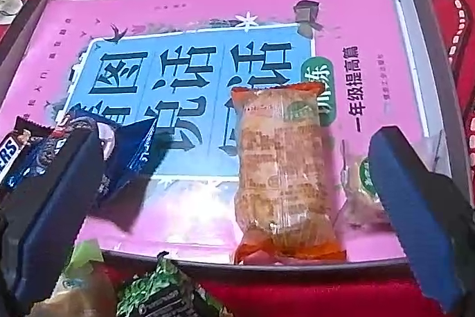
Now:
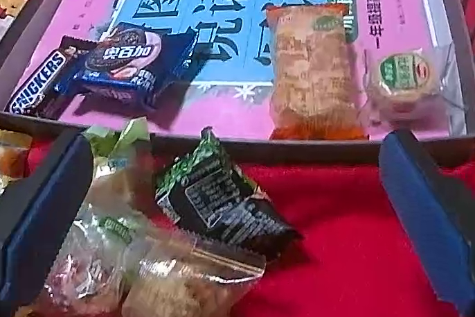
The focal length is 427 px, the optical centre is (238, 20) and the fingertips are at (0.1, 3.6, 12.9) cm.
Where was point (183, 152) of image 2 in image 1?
[141, 271]
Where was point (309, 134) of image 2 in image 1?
[279, 252]
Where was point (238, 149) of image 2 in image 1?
[200, 270]
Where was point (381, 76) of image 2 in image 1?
[361, 181]
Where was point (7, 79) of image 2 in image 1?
out of view
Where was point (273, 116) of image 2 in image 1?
[239, 228]
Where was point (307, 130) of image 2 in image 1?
[276, 248]
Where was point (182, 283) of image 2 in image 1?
out of view
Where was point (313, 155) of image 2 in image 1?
[283, 276]
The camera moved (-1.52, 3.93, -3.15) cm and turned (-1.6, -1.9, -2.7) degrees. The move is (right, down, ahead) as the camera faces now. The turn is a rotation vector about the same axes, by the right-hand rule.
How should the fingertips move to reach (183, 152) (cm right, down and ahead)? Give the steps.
Same point in image 1: (141, 271)
Lens distortion: too large to triangulate
Depth: about 19.6 cm
Right of the camera: about -2.7 cm
Down from the camera: about 6.3 cm
From the fingertips = (right, down, depth) - fingertips = (-2.7, 6.3, 19.6) - (0.1, 3.6, 12.9) = (-2.8, 2.7, 6.7) cm
Between the fingers? no
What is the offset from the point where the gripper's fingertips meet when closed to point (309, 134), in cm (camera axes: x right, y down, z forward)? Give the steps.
Same point in image 1: (279, 252)
Lens distortion: too large to triangulate
Depth: about 19.2 cm
Right of the camera: about 3.3 cm
Down from the camera: about 5.3 cm
From the fingertips = (right, down, depth) - fingertips = (3.3, 5.3, 19.2) - (0.1, 3.6, 12.9) = (3.2, 1.7, 6.3) cm
Between the fingers? no
